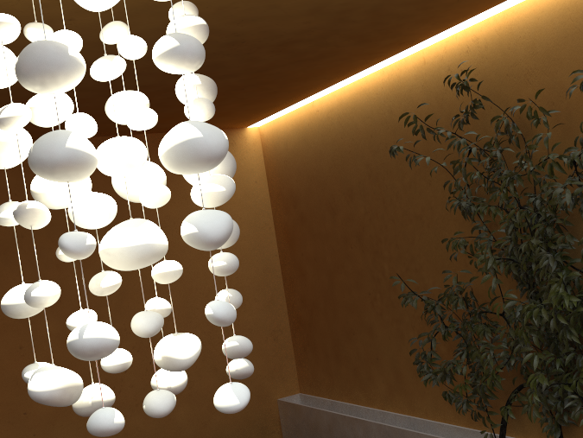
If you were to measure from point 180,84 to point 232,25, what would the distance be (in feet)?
6.61

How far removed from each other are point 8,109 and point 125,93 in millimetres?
498

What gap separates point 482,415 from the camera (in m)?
5.03

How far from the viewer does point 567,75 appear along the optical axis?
13.4ft

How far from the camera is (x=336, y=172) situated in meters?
6.29

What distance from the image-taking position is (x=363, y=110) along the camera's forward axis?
584 cm

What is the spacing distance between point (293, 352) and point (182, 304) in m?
1.21

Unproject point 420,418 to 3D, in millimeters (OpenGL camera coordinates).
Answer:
(963, -1493, -5645)

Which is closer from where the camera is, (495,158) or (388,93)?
(495,158)

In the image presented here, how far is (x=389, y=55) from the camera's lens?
5.19 meters

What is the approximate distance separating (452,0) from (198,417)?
439 cm

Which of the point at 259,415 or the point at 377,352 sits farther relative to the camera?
the point at 259,415

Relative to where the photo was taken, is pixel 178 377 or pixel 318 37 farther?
pixel 318 37

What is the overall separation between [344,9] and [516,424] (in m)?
2.75

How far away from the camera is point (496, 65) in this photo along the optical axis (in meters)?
4.55

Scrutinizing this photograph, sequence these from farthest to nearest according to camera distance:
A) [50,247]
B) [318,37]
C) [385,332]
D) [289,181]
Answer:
[289,181] > [50,247] > [385,332] > [318,37]

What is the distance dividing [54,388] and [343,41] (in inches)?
134

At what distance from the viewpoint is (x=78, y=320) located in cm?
206

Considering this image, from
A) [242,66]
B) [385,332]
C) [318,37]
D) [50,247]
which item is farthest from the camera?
[50,247]

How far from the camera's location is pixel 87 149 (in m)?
1.62

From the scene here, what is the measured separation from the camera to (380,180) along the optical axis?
575 centimetres

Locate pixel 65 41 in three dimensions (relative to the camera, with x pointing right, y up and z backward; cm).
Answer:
(-55, 44, -193)

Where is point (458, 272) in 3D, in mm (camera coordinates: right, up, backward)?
(1119, -359, -5077)
